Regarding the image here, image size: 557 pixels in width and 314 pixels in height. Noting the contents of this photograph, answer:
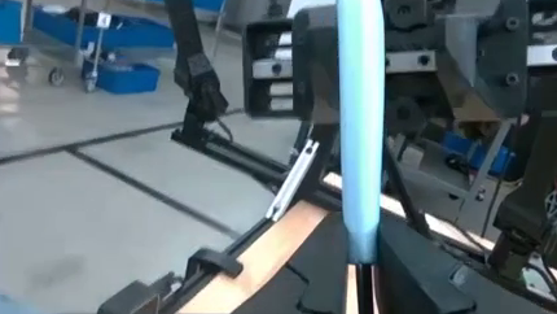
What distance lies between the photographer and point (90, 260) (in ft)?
5.467

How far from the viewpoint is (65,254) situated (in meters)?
1.664

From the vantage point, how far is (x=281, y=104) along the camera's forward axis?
25.0cm

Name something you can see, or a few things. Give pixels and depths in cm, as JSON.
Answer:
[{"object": "light-blue handle", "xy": [356, 90], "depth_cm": 9.3}]

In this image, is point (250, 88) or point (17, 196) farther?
point (17, 196)

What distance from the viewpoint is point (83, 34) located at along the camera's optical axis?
336.0cm

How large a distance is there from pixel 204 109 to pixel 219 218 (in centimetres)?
148.7

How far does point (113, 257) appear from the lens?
1.716 m

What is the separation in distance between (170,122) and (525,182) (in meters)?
2.989

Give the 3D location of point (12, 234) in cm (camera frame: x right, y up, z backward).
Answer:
(-101.5, -29.5, -169.5)

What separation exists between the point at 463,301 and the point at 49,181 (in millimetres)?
2339

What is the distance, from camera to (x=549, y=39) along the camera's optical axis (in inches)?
7.38

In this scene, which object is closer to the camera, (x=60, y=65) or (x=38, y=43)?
(x=38, y=43)

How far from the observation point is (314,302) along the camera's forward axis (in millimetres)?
61

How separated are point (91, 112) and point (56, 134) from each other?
509mm

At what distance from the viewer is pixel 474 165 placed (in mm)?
2758

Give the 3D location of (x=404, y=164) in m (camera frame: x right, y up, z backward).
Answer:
(0.871, -0.048, -2.825)

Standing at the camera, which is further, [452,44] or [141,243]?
[141,243]
